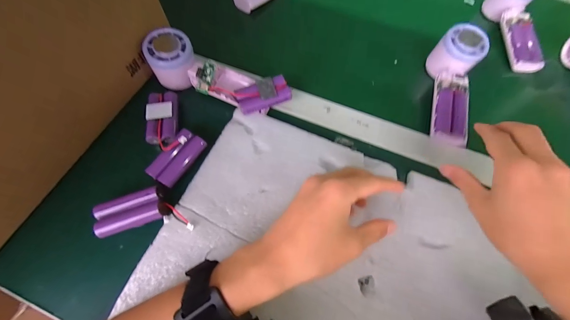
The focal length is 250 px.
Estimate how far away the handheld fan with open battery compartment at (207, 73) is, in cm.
32.1
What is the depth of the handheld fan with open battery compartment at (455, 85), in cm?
33.9
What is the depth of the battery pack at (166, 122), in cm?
31.8
